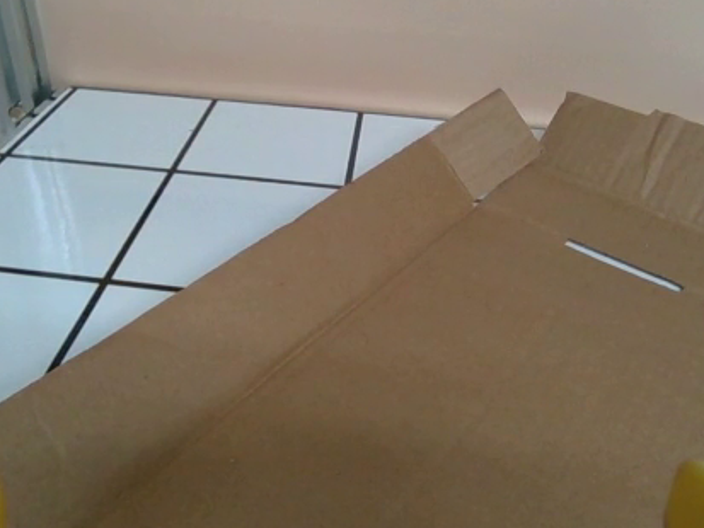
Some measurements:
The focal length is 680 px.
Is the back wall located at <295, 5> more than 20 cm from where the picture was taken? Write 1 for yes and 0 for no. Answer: 1
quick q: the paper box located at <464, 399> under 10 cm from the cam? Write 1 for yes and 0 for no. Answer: 0
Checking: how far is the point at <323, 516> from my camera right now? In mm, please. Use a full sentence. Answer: The camera is separated from the point at <323, 516> by 213 mm.
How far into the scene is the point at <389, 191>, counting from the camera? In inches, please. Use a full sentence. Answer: From the viewpoint of this photo, the point at <389, 191> is 13.1 in away.
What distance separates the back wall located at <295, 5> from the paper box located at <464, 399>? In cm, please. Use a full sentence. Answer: Measured point to point, the back wall located at <295, 5> and the paper box located at <464, 399> are 31.0 cm apart.
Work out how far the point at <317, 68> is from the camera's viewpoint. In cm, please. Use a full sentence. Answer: The range from the camera to the point at <317, 68> is 47.6 cm.
